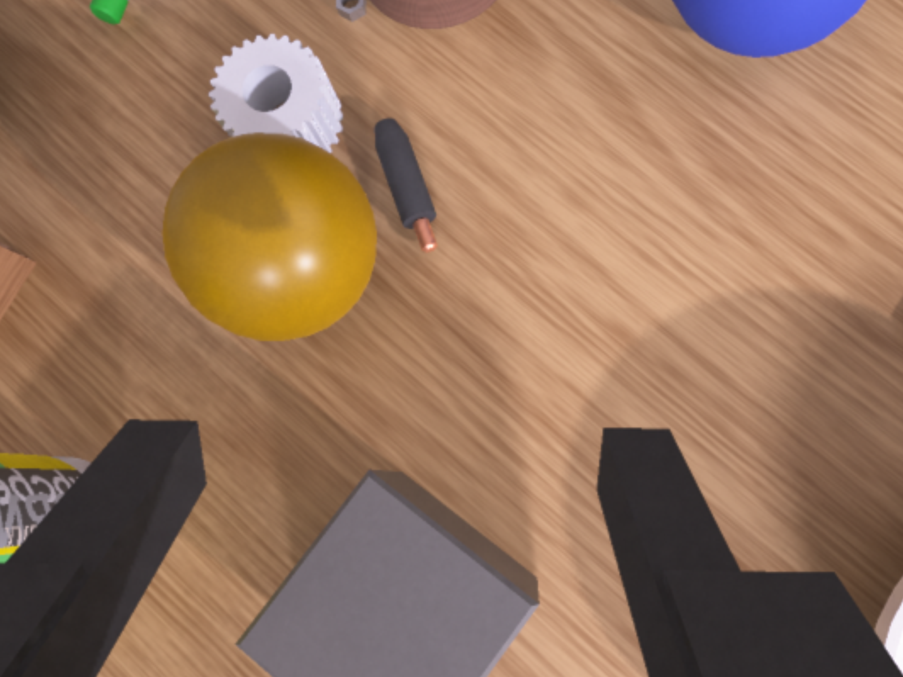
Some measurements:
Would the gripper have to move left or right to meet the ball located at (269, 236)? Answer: left
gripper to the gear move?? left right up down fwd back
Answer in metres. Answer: left by 0.055 m, up by 0.050 m and forward by 0.156 m
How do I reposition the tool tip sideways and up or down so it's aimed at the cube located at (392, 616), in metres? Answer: left by 0.007 m and down by 0.062 m
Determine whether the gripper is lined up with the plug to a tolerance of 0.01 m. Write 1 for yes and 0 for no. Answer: 0
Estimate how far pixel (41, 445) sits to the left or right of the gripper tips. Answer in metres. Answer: left by 0.132 m
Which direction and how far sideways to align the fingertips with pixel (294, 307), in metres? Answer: left by 0.036 m
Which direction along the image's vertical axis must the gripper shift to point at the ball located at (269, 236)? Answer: up
